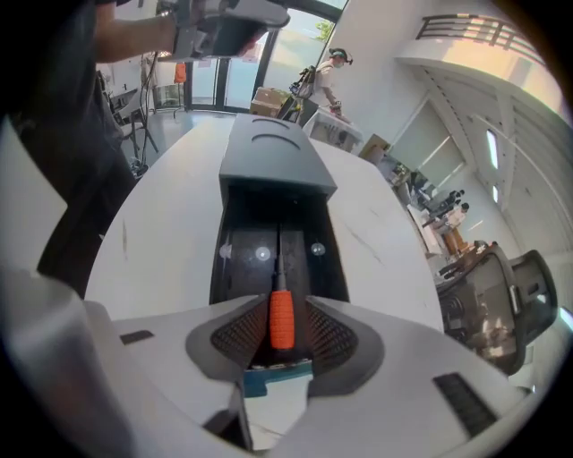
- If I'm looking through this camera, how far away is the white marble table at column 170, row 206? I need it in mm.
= 170
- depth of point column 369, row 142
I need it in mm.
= 2683
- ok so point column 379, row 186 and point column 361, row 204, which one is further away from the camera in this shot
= point column 379, row 186
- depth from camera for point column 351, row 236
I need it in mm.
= 248
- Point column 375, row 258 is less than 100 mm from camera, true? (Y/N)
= N.
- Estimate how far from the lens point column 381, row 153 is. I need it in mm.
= 2493
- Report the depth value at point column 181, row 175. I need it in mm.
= 203
